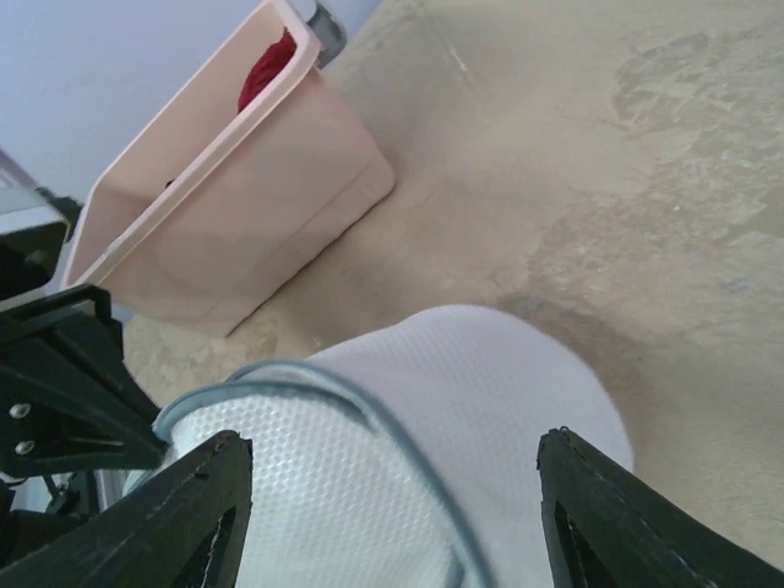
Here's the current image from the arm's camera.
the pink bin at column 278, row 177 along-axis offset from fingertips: 30.1 centimeters
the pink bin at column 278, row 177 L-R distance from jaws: left: 9.3 centimeters
